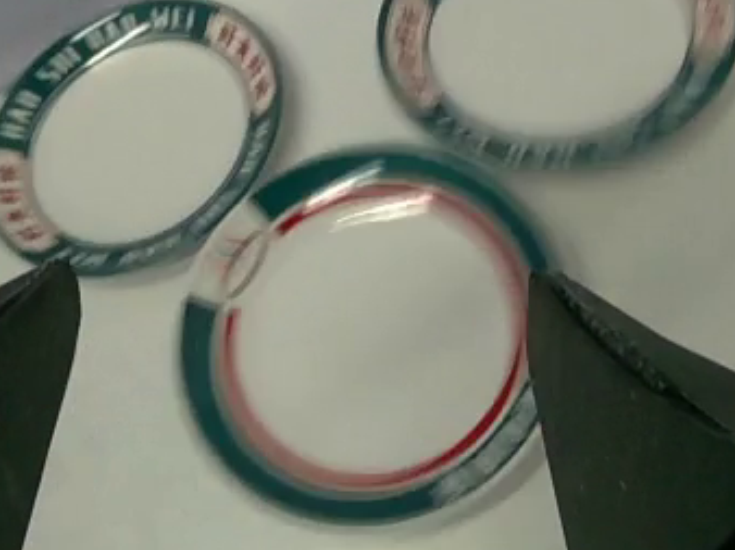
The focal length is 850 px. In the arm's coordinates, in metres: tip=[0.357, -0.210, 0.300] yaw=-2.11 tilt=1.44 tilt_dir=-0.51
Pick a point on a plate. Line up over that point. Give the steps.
Plate: pixel (353, 314)
Spot straight below the gripper: (449, 544)
Offset right in the picture ≈ -0.044 m
Offset up in the picture ≈ 0.112 m
Picture right, in the arm's axes = (cos(yaw), sin(yaw)) = (cos(-2.11), sin(-2.11)) = (-0.513, -0.858)
Picture up, in the arm's axes = (-sin(yaw), cos(yaw)) = (0.858, -0.513)
Move = offset right × picture right + offset up × picture up = -0.044 × (-0.513, -0.858) + 0.112 × (0.858, -0.513) = (0.119, -0.020) m
Target = tip + move = (0.357, -0.210) + (0.119, -0.020) = (0.476, -0.230) m
Distance to move = √(0.119² + (-0.020)²) = 0.121 m
Lined up already (within 0.02 m)? 0.121 ≥ 0.02, so no
